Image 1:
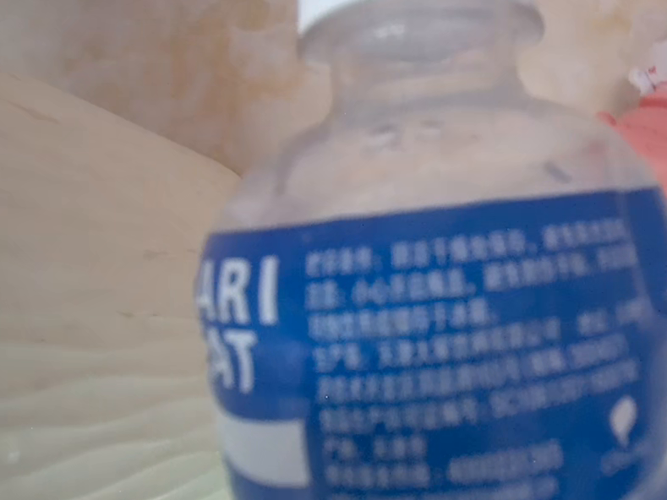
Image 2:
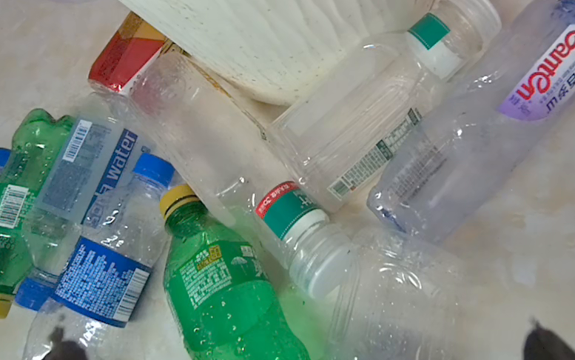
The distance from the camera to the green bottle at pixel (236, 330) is 30.4 centimetres.
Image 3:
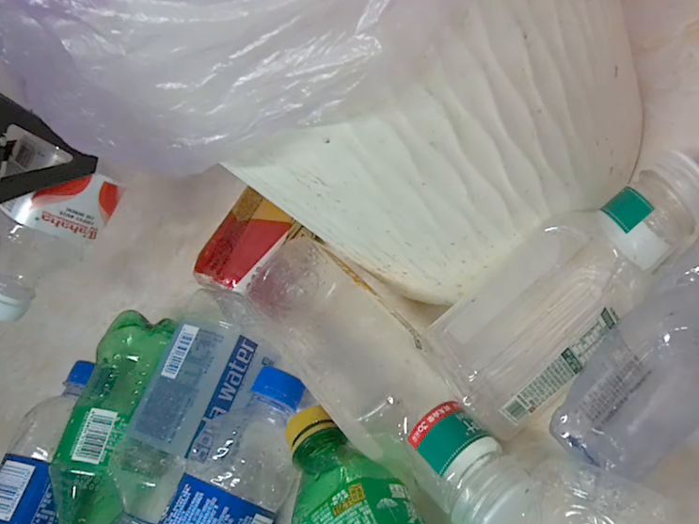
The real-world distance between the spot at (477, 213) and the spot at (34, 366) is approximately 49.8 centimetres.
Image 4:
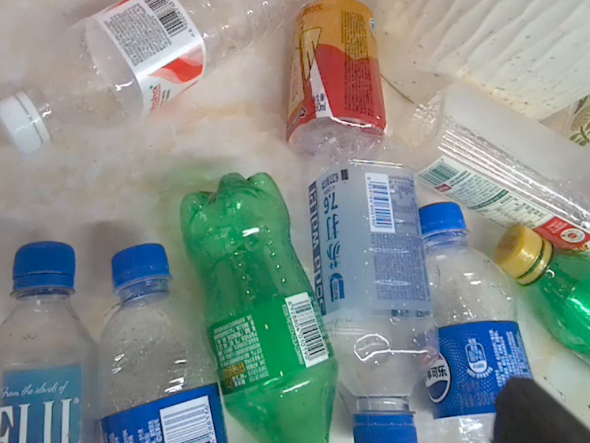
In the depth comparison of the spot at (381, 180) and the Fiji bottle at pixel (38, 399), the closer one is the Fiji bottle at pixel (38, 399).
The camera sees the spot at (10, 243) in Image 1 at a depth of 18.6 centimetres.
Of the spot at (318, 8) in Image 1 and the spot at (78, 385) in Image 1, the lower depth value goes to the spot at (318, 8) in Image 1.
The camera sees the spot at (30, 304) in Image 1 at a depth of 18.6 centimetres.
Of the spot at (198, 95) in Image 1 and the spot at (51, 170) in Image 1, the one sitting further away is the spot at (198, 95) in Image 1.
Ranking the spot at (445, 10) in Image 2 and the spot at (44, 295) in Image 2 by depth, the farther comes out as the spot at (44, 295) in Image 2.
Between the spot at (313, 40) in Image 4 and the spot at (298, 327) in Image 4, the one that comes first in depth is the spot at (298, 327) in Image 4.
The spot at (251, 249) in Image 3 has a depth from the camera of 45.5 centimetres.
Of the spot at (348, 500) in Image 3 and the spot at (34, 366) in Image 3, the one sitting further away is the spot at (34, 366) in Image 3.
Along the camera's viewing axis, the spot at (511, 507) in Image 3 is 27.8 centimetres out.
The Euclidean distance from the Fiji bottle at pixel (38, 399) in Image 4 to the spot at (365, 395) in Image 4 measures 16.0 centimetres.
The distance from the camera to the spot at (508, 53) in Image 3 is 24.7 centimetres.
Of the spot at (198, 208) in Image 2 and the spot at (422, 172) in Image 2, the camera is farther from the spot at (198, 208) in Image 2.
